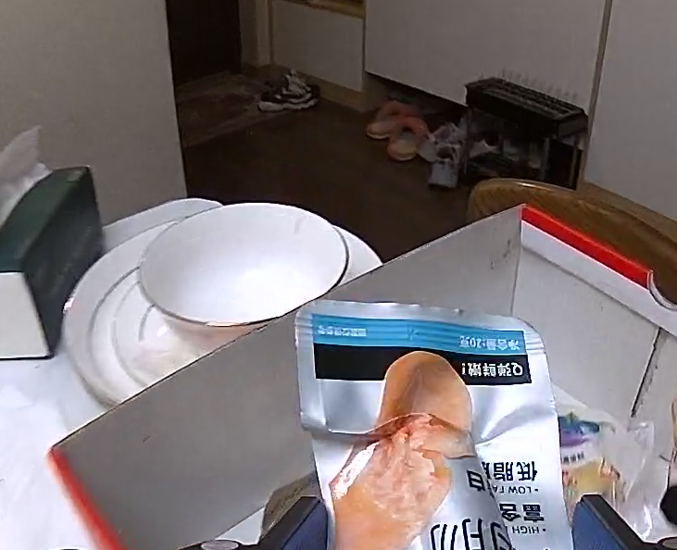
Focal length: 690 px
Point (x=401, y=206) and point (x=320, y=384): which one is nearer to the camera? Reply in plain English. That would be point (x=320, y=384).
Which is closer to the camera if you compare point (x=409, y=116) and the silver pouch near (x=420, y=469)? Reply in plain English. The silver pouch near (x=420, y=469) is closer.
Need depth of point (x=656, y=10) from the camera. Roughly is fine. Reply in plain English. Looks like 1620 mm.
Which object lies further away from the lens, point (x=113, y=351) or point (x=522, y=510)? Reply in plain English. Point (x=113, y=351).
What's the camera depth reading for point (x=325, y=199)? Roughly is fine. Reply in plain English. Looks like 2165 mm.
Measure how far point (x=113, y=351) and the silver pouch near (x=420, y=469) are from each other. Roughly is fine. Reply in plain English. Around 281 mm, point to point.
